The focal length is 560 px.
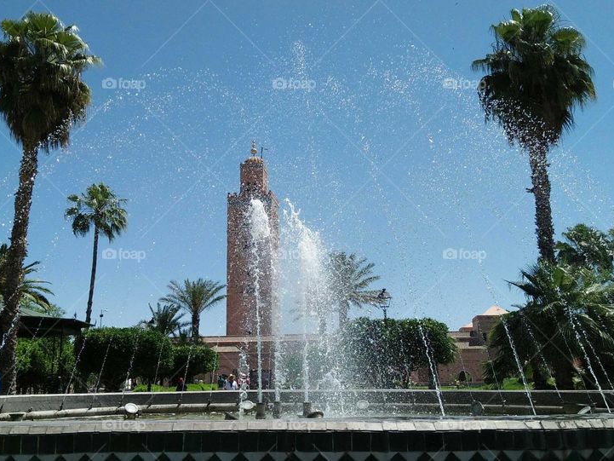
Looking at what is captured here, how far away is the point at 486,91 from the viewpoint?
18.4 meters

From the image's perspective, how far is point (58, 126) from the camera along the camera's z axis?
15591mm

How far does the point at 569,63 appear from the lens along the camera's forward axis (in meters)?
17.4

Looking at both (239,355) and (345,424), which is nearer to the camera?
(345,424)

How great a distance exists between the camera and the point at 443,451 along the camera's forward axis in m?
2.77

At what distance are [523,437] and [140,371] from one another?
96.3 feet

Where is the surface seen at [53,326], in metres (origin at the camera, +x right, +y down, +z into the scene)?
(-6.24, 2.37, 13.57)

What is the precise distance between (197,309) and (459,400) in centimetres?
3360

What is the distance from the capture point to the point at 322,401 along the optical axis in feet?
33.4

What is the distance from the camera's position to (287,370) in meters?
33.5

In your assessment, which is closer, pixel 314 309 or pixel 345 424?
pixel 345 424

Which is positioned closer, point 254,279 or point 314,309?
point 314,309

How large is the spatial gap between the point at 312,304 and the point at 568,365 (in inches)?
276

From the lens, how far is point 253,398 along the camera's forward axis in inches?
403

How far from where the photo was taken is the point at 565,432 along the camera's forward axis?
9.51ft

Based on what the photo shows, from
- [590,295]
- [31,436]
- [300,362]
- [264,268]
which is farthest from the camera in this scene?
[264,268]

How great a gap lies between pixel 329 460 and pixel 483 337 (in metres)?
57.7

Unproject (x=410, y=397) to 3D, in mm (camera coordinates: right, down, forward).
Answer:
(1779, 2876, 9833)

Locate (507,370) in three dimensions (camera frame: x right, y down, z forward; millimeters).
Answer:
(4836, 3376, 13914)

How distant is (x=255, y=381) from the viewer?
2677 centimetres

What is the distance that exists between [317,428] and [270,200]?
52.6 meters

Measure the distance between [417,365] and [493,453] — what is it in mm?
38915

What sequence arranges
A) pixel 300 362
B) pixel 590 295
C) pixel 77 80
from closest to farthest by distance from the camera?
pixel 590 295 → pixel 77 80 → pixel 300 362
